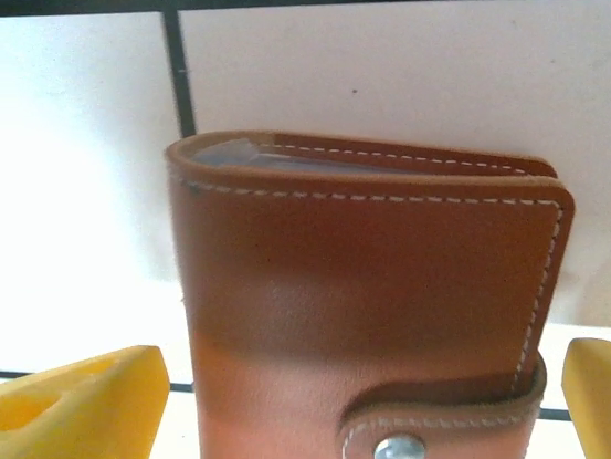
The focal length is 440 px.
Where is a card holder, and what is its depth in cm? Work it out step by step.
Position in the image: (365, 300)
Edges: (183, 298), (551, 298)
Size in pixels = 551 - 183 = 368 px
Real size ≈ 6.8 cm
Depth = focal length · real size / size in pixels = 440 · 6.8 / 368 = 8.1 cm
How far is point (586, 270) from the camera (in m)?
0.097
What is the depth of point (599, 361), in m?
0.079
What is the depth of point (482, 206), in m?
0.070
